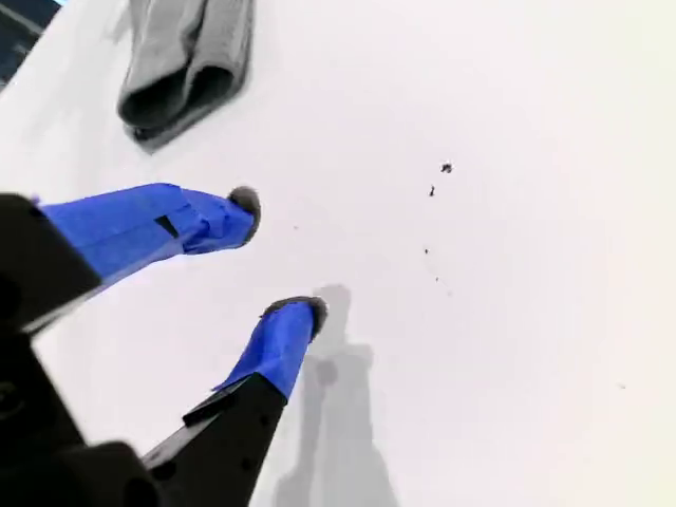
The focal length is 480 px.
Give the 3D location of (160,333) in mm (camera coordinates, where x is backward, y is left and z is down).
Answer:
(-204, 78, 34)

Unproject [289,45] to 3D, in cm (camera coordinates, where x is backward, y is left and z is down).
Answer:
(-20.7, 2.2, -9.0)

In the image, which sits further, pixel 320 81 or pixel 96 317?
pixel 96 317

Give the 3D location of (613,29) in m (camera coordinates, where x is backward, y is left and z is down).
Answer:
(-0.121, -0.069, -0.057)

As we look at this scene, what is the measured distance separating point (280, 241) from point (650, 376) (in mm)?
119

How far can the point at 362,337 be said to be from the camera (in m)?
0.14

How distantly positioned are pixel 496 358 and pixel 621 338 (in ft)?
0.09

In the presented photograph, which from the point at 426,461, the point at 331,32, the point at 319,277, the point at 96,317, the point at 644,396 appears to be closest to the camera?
the point at 644,396

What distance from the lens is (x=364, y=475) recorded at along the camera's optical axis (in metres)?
0.12

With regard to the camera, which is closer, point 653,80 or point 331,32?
point 653,80

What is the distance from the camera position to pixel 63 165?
342mm

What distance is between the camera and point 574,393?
100mm

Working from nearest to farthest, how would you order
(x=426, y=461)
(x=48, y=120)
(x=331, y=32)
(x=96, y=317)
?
(x=426, y=461) < (x=331, y=32) < (x=96, y=317) < (x=48, y=120)

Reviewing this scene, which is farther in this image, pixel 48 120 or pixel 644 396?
pixel 48 120

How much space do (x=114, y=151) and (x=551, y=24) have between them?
254 mm

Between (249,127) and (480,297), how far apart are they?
0.436 feet

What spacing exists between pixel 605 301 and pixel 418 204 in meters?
0.06

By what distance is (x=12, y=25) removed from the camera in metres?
1.66

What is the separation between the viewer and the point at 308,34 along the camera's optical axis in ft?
0.66

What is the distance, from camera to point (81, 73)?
1.267ft

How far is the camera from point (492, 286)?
119 millimetres

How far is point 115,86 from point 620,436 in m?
0.35

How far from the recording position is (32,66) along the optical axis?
1.667 feet
